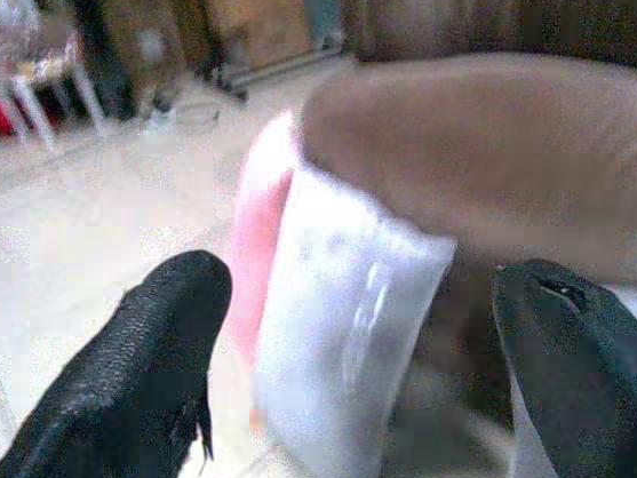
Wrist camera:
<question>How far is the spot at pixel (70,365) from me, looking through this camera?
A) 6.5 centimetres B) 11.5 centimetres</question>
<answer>A</answer>
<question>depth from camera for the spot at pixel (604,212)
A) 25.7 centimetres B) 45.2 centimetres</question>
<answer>B</answer>
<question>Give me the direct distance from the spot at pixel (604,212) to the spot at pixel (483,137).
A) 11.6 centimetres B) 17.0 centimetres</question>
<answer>B</answer>
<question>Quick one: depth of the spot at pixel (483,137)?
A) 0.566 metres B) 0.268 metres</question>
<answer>A</answer>
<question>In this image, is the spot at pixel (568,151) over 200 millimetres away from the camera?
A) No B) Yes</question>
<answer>B</answer>
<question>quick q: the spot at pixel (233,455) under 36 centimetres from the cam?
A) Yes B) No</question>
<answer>B</answer>
